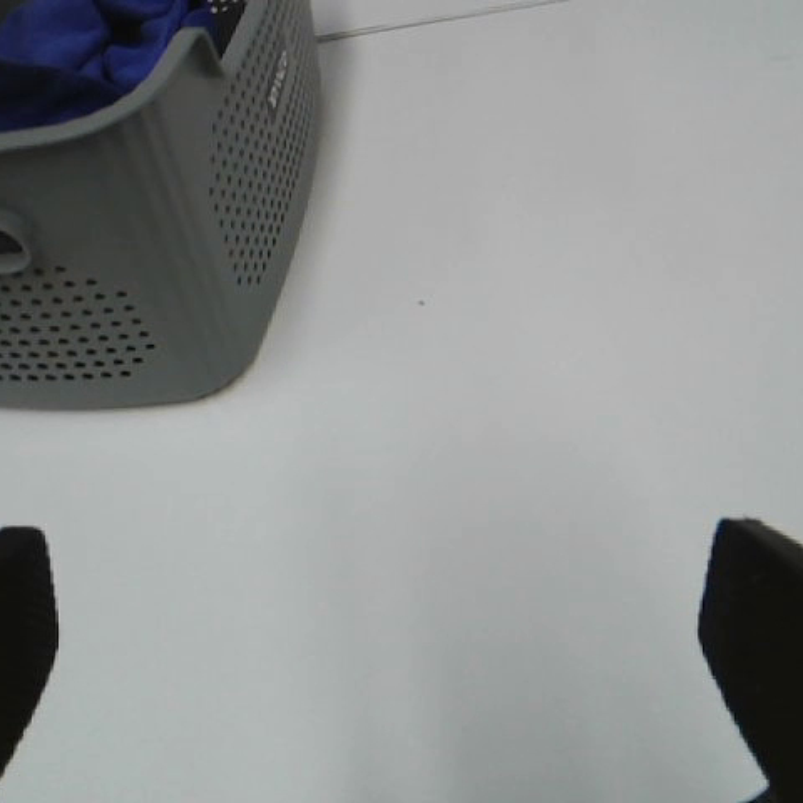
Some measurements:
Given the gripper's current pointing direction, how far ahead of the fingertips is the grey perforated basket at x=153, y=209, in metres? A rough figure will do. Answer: 0.26
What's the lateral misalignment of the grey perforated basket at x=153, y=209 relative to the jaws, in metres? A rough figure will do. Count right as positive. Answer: -0.09
